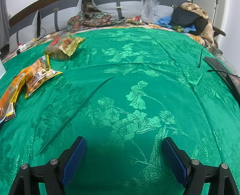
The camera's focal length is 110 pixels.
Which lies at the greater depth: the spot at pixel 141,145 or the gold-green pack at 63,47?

The gold-green pack at 63,47

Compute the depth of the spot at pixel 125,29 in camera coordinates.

~17.0 inches

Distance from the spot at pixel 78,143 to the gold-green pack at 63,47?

~8.9 inches

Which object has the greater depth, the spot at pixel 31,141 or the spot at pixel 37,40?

The spot at pixel 37,40

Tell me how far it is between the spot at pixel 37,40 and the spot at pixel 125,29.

~39.8 inches

